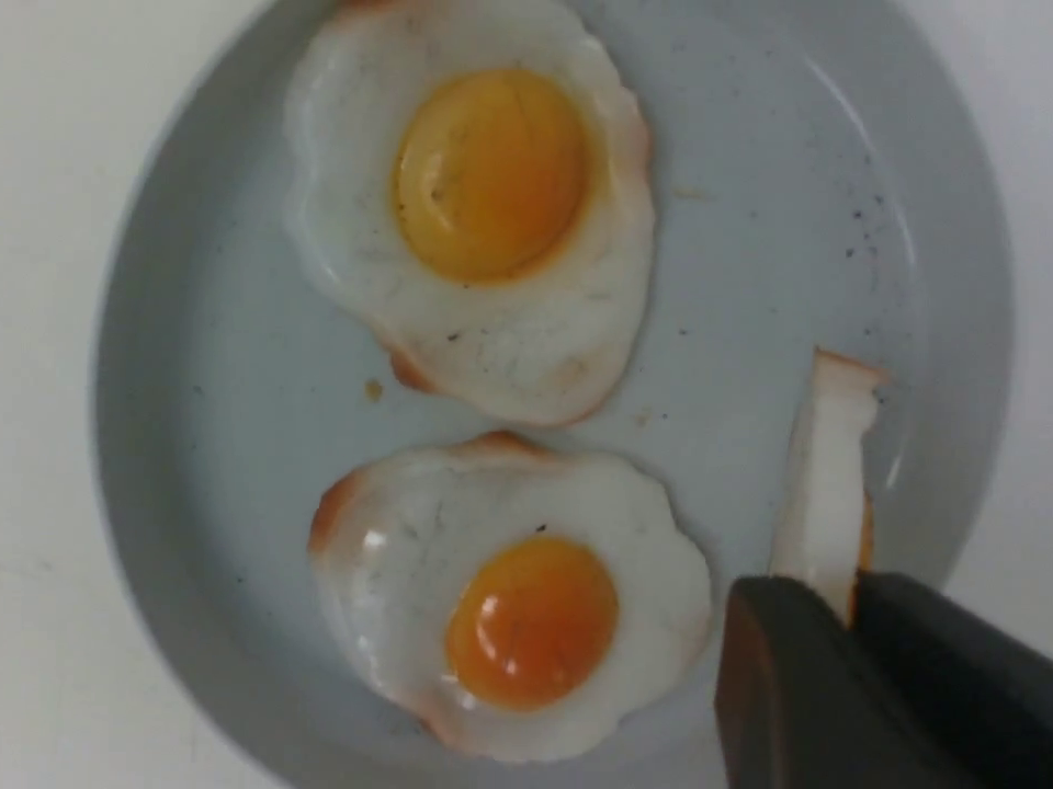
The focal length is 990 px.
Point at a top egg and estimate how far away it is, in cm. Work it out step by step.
Position in the image: (473, 215)
Endpoints: (287, 213), (653, 213)
Span in the image = 653 − 287 = 366 px
Physical span ≈ 7.2 cm
Depth = focal length × physical span ÷ span in the image = 990 × 7.2 ÷ 366 = 19.5 cm
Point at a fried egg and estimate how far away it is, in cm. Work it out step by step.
Position in the image: (511, 573)
Endpoints: (333, 634), (704, 560)
Span in the image = √((704 − 333)² + (634 − 560)²) = 378 px
Physical span ≈ 8.2 cm
Depth = focal length × physical span ÷ span in the image = 990 × 8.2 ÷ 378 = 21.5 cm
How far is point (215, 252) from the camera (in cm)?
17.7
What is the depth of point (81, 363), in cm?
17.9
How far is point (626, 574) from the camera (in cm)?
21.1
